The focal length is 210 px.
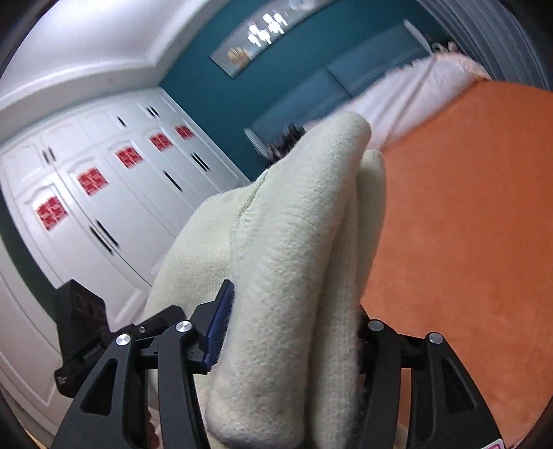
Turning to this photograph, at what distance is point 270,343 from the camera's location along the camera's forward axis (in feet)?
0.217

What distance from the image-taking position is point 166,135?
5.807 ft

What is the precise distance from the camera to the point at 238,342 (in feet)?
0.227

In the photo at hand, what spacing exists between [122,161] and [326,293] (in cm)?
186.7

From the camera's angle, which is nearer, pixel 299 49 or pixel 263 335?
pixel 263 335

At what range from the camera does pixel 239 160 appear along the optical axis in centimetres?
232.5

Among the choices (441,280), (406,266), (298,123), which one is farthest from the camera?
(298,123)

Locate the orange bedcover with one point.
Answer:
[467, 225]

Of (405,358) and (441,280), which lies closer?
(405,358)

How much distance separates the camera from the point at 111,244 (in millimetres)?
1080

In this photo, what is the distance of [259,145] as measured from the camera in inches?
80.66

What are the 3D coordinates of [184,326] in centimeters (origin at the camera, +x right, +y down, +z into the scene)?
(-3.9, 4.0, 7.8)

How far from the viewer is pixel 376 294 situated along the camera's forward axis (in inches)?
14.44

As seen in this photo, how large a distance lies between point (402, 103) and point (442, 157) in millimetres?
554

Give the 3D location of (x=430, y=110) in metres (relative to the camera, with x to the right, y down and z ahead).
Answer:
(0.783, -0.611, 0.751)

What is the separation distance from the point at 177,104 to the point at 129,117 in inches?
29.60

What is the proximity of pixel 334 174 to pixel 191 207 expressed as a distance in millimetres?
1800

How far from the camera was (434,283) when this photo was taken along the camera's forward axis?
282mm
